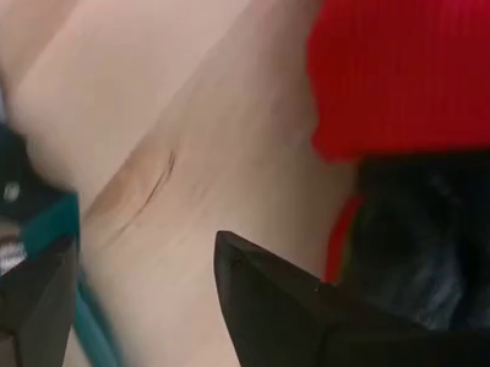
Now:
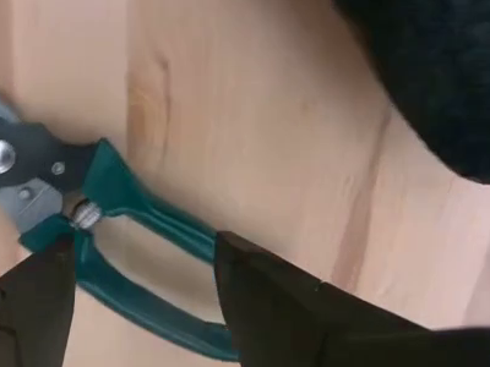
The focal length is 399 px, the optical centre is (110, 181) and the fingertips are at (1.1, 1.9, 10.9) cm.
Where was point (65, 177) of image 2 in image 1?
[10, 207]
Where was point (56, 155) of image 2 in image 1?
[16, 174]
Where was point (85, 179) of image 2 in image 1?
[31, 219]
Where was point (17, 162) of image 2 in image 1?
out of view
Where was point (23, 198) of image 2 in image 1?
out of view
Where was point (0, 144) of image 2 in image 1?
out of view
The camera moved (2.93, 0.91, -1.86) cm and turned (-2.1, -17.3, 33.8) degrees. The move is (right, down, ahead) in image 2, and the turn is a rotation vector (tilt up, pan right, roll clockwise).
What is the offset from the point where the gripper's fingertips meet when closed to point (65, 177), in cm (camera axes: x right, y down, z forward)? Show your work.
In image 1: (10, 207)
Lens distortion: small
Corrected for the turn = (10, 207) rotated by (2.1, 17.3, -33.8) degrees = (152, 208)
Shift in x = 152 - 65 = 87 px
Pixels from centre = 152 - 110 = 42 px
Depth = (focal length * move right - pixels from centre * move ahead) / shift = (399 * 2.93 - 42 * (-1.86)) / 87 = (1169.07 - (-78.12)) / 87 = 1247.19 / 87 = 14.3 cm
Right of the camera = (x - centre x) * depth / focal length = (65 - 110) * 14.3 / 399 = -1.6 cm
Down from the camera = (y - centre y) * depth / focal length = (177 - 181) * 14.3 / 399 = -0.1 cm
From the fingertips = (right, down, depth) - fingertips = (-1.6, -0.1, 14.3) - (1.1, 1.9, 10.9) = (-2.7, -2.0, 3.4) cm
If I closed now, would that point be between the fingertips? no
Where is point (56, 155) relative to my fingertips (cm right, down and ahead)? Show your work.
In image 1: (16, 174)
Lens distortion: small
Corrected for the turn = (16, 174) rotated by (2.1, 17.3, -33.8) degrees = (139, 178)
Shift in x = 139 - 56 = 83 px
Pixels from centre = 139 - 110 = 29 px
Depth = (focal length * move right - pixels from centre * move ahead) / shift = (399 * 2.93 - 29 * (-1.86)) / 83 = (1169.07 - (-53.94)) / 83 = 1223.01 / 83 = 14.7 cm
Right of the camera = (x - centre x) * depth / focal length = (56 - 110) * 14.7 / 399 = -2.0 cm
Down from the camera = (y - centre y) * depth / focal length = (155 - 181) * 14.7 / 399 = -1.0 cm
From the fingertips = (right, down, depth) - fingertips = (-2.0, -1.0, 14.7) - (1.1, 1.9, 10.9) = (-3.1, -2.9, 3.8) cm
If I closed now, would that point be between the fingertips? no
